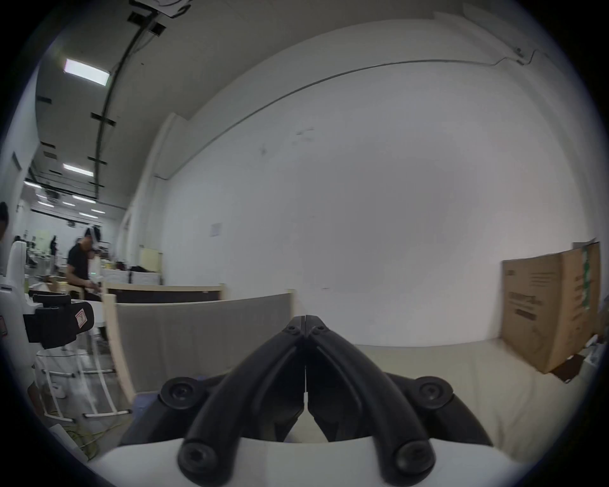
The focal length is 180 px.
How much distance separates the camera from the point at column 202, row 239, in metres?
The camera sees the point at column 202, row 239 at a depth of 2.122 metres.
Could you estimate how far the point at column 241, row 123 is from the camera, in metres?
Looking through the camera, the point at column 241, row 123 is about 2.159 metres away.
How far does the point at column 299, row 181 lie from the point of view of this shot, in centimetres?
From where the picture was taken, the point at column 299, row 181 is about 149.7 centimetres away.
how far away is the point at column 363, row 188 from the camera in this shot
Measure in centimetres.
The depth of the point at column 363, row 188 is 122.1 centimetres.
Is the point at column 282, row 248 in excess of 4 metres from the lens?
no
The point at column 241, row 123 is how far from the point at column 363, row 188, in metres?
The point at column 363, row 188 and the point at column 241, row 123 sit about 2.131 metres from each other.
